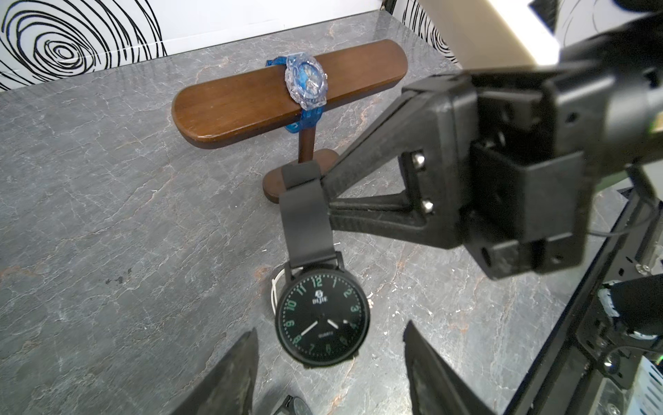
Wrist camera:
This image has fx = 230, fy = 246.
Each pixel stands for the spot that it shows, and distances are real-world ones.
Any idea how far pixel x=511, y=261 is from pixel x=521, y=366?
Around 29.1 cm.
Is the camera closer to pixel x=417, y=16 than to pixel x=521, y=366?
No
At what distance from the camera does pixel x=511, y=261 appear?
It's 8.7 cm away.
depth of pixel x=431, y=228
Close to 11.0 cm.
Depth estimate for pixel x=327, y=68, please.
I'd estimate 22.8 cm.
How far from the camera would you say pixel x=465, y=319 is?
Its depth is about 29.1 cm.
